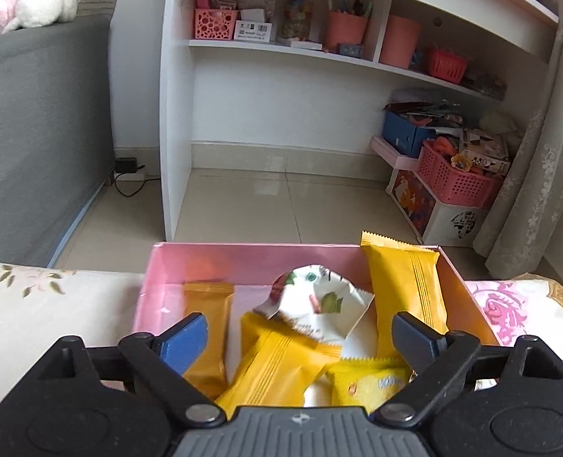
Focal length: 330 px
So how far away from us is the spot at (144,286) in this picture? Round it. 20 centimeters
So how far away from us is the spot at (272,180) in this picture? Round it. 108 centimeters
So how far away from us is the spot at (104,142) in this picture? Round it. 83 centimeters
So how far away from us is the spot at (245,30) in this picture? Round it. 73 centimeters
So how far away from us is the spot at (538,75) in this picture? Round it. 65 centimeters
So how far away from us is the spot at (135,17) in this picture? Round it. 72 centimeters
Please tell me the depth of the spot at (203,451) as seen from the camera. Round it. 5 centimeters
